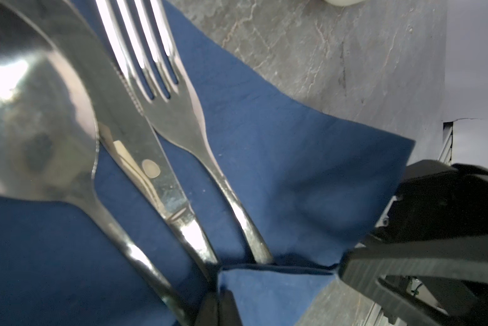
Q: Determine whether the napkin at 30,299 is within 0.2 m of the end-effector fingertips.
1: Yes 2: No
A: 1
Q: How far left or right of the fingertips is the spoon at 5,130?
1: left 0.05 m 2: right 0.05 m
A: 1
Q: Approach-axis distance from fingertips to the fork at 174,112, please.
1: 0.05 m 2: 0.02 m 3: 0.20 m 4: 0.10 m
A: 2
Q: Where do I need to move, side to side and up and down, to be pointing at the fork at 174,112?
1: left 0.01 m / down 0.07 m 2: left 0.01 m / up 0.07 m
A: 2
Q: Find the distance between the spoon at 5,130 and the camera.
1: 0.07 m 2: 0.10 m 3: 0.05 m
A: 3
